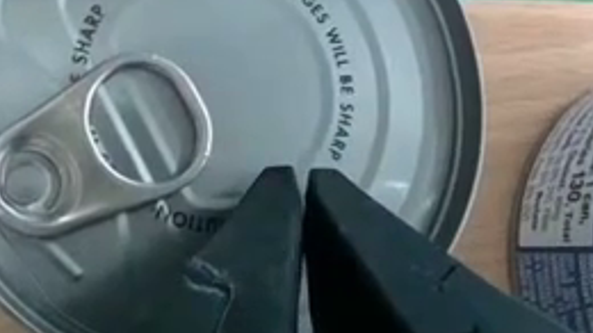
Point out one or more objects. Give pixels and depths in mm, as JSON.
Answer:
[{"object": "silver-lidded can", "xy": [197, 87], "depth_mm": 113}]

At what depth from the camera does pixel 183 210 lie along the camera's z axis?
0.111m

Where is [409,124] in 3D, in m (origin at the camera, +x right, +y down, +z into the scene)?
(0.018, -0.007, 0.122)

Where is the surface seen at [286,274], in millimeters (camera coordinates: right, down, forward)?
(-1, 10, 75)

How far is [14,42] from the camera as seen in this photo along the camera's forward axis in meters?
0.106

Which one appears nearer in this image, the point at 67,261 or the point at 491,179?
the point at 67,261

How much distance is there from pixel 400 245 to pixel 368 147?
0.039m

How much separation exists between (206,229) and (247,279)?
0.040 metres

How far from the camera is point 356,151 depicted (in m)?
0.119

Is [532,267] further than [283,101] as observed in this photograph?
Yes

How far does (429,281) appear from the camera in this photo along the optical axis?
7.4 centimetres

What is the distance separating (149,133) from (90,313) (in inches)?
1.07

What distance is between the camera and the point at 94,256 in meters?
0.108

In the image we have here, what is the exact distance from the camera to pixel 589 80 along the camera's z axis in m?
0.172

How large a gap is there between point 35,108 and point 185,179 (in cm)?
2.4

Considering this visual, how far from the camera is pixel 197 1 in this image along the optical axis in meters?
0.113

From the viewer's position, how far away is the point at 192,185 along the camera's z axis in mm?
112
